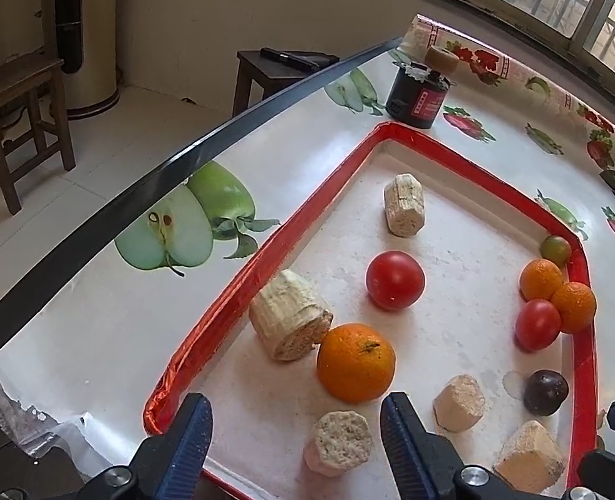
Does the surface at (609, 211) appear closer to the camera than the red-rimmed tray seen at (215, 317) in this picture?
No.
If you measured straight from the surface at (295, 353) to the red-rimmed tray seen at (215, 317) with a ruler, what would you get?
Approx. 0.043 m.
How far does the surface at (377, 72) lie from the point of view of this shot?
Approx. 0.434 m.
